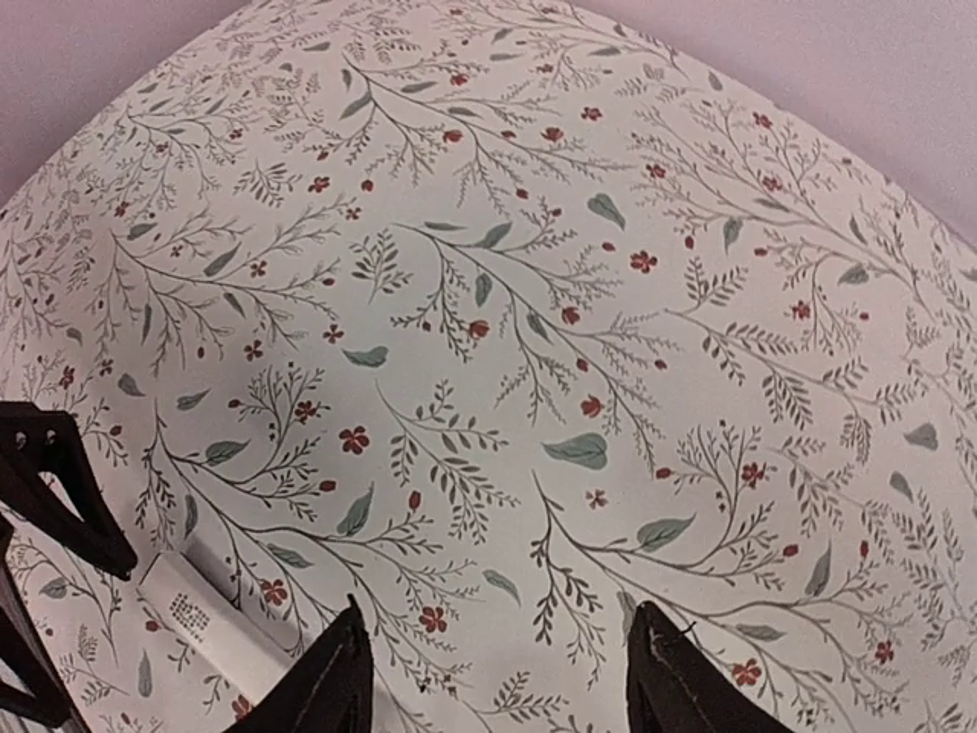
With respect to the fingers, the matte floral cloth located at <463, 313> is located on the left.
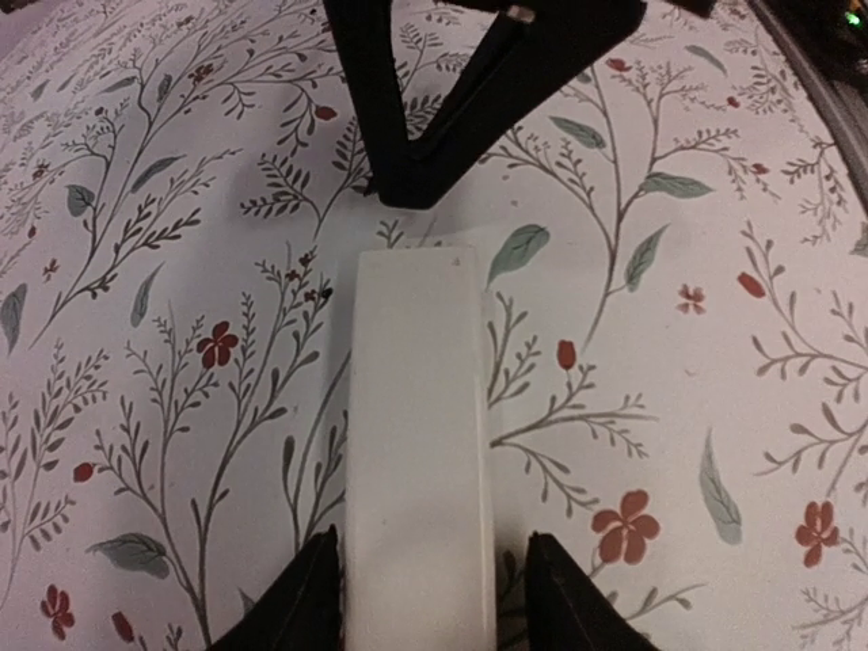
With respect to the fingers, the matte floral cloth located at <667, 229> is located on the right.
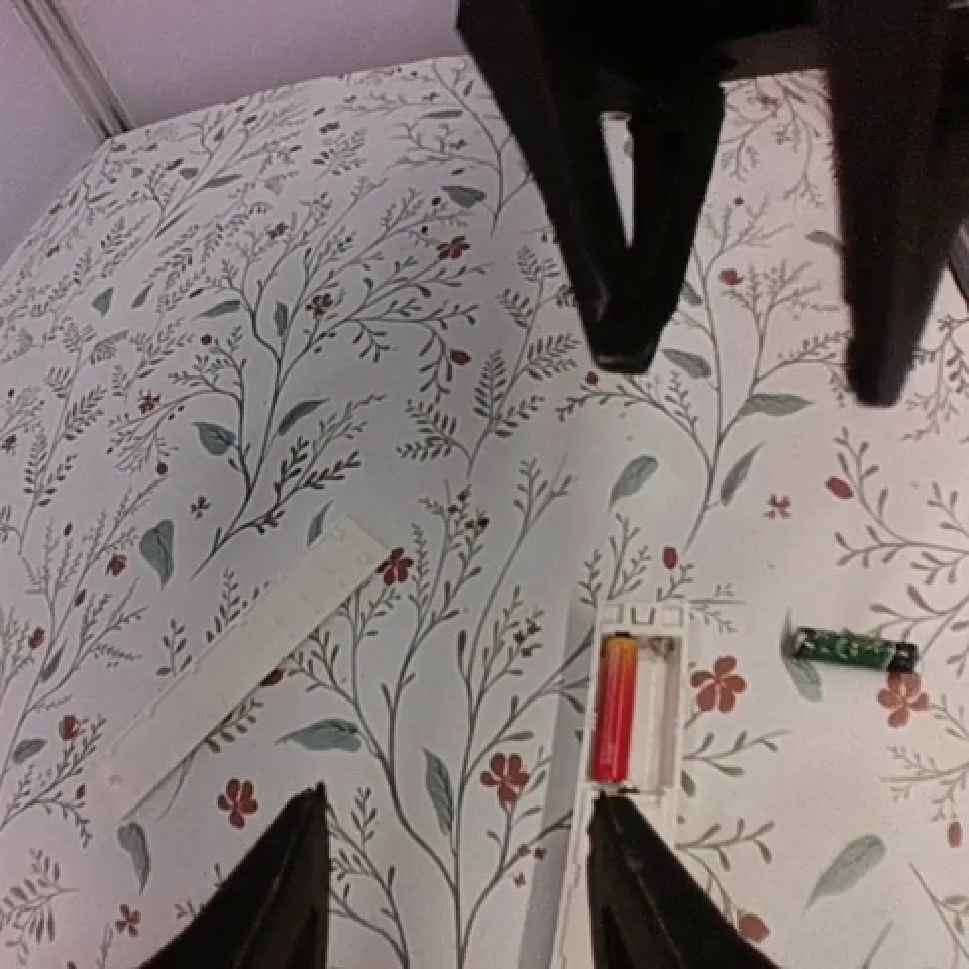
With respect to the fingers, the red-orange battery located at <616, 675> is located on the right.
